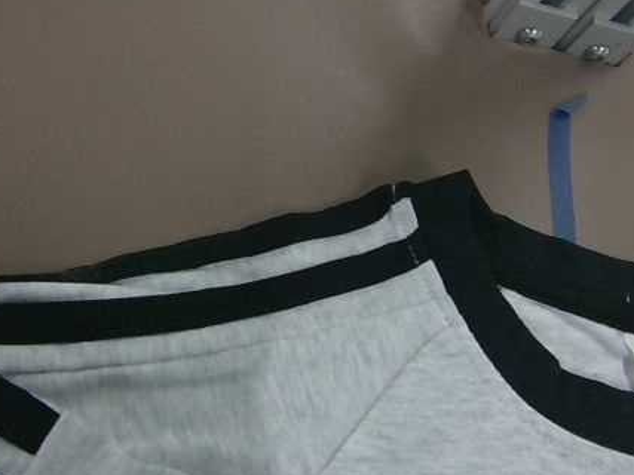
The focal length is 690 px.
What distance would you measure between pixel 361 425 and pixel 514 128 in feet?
0.456

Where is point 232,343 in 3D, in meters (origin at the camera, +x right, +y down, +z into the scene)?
(-0.026, 0.033, 0.216)

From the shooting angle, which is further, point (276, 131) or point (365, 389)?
point (276, 131)

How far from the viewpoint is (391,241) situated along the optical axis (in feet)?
0.805

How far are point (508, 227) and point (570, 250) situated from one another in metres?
0.027

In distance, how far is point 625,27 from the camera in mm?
285

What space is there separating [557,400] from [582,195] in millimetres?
86

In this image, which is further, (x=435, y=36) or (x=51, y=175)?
(x=435, y=36)

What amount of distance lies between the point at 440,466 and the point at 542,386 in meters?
0.048

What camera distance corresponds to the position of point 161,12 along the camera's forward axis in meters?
0.255

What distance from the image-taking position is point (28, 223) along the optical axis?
213 millimetres

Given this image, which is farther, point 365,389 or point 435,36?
point 435,36

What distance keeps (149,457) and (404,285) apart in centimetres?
10.1

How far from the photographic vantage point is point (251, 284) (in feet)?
0.739

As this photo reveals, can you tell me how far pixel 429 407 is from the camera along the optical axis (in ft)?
0.745

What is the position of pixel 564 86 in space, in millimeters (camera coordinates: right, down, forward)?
(107, -65, 299)

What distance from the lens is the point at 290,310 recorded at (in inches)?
8.86

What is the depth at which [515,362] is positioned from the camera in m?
0.241

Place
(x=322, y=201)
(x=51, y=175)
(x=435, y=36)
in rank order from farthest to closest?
(x=435, y=36), (x=322, y=201), (x=51, y=175)

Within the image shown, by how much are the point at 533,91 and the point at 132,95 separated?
166 millimetres

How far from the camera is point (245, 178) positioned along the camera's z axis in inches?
9.47

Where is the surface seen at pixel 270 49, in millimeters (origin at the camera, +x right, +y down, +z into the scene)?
(-18, -73, 263)

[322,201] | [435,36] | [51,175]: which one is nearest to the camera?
[51,175]
